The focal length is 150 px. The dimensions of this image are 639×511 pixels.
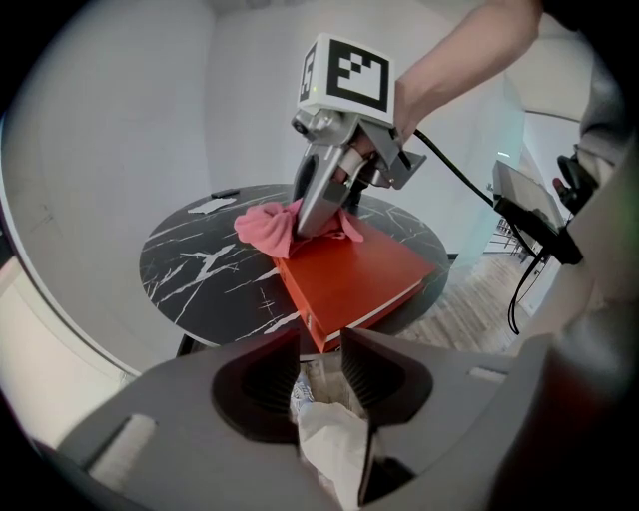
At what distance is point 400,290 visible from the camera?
5.39 inches

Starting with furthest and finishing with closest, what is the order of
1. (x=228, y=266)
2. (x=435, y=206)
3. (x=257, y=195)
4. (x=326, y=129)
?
(x=435, y=206) → (x=257, y=195) → (x=228, y=266) → (x=326, y=129)

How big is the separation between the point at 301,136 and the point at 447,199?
1297mm

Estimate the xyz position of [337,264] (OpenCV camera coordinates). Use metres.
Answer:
(0.019, 0.010, 0.154)

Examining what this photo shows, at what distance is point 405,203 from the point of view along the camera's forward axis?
3.476 feet

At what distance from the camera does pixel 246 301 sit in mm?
144

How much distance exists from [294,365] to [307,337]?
0.04 m

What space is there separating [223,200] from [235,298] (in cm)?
43.5

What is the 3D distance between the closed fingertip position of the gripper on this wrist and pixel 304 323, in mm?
33

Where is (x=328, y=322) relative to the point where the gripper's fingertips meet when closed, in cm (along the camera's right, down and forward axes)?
(-0.1, -0.4, -0.6)

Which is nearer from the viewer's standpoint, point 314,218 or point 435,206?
point 314,218

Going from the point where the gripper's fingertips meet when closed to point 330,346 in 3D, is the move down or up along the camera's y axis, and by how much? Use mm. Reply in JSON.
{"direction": "down", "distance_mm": 25}

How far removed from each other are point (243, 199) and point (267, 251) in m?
0.41

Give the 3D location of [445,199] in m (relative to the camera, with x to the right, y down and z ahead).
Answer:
(1.103, -0.493, 1.051)

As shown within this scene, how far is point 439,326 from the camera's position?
2.604 feet

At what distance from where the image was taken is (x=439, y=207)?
3.586 ft

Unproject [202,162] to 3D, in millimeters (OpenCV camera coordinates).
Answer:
(-764, -605, 737)

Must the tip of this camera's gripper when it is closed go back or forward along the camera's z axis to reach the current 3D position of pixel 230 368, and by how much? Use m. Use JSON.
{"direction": "back", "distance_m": 0.068}

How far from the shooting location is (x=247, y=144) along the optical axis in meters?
0.73

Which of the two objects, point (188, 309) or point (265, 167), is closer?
point (188, 309)

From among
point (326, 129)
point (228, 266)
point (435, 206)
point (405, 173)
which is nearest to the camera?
point (326, 129)

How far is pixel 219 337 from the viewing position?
10.8cm

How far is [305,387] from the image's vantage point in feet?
1.75

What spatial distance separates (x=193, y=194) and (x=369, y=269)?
1.27 m

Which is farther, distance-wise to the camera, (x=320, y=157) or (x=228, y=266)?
(x=228, y=266)

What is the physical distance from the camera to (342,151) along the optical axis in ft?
0.35

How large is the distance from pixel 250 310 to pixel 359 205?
437mm
